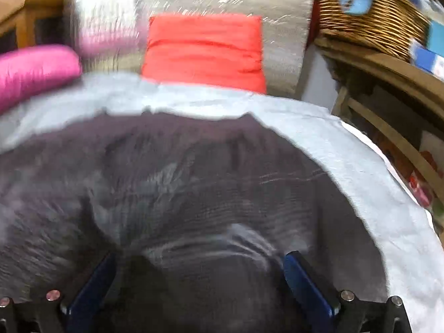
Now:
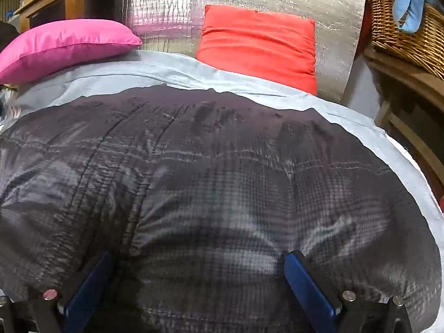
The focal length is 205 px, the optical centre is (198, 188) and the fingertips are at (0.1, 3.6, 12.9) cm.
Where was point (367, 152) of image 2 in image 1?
[294, 154]
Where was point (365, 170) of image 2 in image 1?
[291, 177]
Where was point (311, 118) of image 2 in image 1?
[244, 126]
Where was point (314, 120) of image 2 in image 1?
[246, 128]
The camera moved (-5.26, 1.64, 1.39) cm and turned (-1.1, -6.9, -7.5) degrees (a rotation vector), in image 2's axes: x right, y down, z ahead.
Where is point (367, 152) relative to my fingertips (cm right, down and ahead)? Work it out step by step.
Match in image 1: (294, 154)
Lens distortion: too large to triangulate
Estimated depth ≈ 16.1 cm
Right of the camera ≈ 18.1 cm
Down from the camera ≈ -3.9 cm
From the fingertips = (right, down, depth) - fingertips = (18.1, -3.9, 16.1) - (0.1, 3.6, 12.9) = (18.0, -7.5, 3.2) cm
Would closing now pinch that exact spot? no
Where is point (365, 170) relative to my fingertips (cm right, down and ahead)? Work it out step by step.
Match in image 1: (291, 177)
Lens distortion: too large to triangulate
Estimated depth ≈ 13.5 cm
Right of the camera ≈ 14.7 cm
Down from the camera ≈ -1.6 cm
From the fingertips = (right, down, depth) - fingertips = (14.7, -1.6, 13.5) - (0.1, 3.6, 12.9) = (14.6, -5.2, 0.6) cm
Would closing now pinch that exact spot? no
